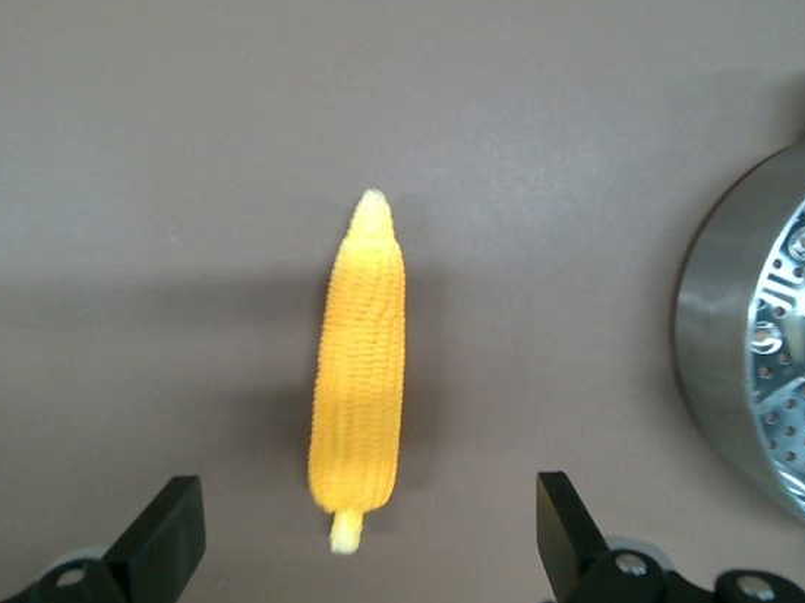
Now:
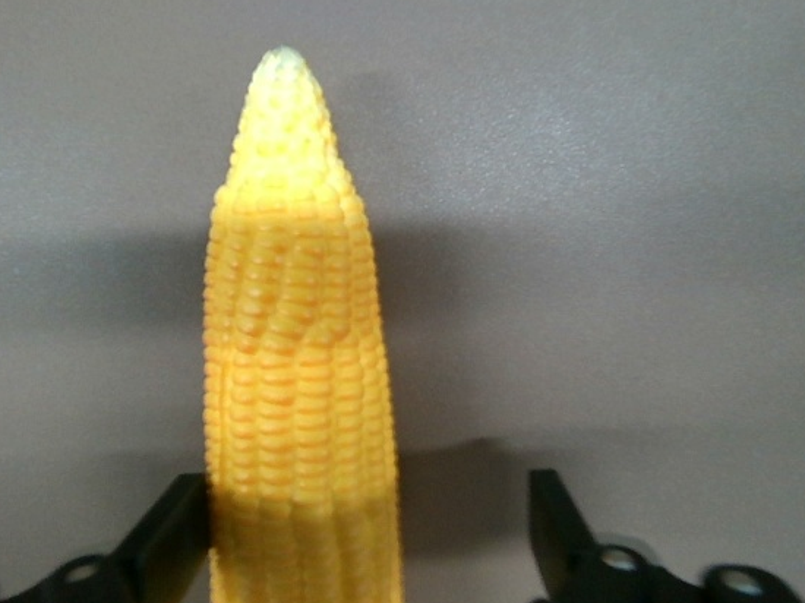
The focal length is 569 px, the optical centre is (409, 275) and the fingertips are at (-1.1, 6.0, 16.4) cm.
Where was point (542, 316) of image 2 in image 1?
[483, 319]
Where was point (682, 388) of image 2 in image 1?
[550, 355]
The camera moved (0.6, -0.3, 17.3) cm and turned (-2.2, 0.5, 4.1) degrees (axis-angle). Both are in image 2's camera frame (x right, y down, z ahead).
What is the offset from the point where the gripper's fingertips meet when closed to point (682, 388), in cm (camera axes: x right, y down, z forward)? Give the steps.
Match in image 1: (550, 355)
Lens distortion: small
Corrected for the turn = (550, 355) rotated by (2.2, -0.5, -4.1) degrees = (549, 323)
Disparity in x = 549 - 682 = -133 px
Pixels from centre = 549 - 409 = 140 px
Depth = (focal length * move right - pixels from centre * move ahead) / disparity = (569 * 0.6 - 140 * 17.3) / (-133) = (341.4 - 2422) / (-133) = -2080.6 / (-133) = 15.6 cm
Right of the camera = (x - centre x) * depth / focal length = (682 - 409) * 15.6 / 569 = 7.5 cm
Down from the camera = (y - centre y) * depth / focal length = (388 - 275) * 15.6 / 569 = 3.1 cm
Offset = (right, down, depth) - fingertips = (7.5, 3.1, 15.6) - (-1.1, 6.0, 16.4) = (8.6, -2.9, -0.8) cm
If I closed now, would that point be between the fingertips? no
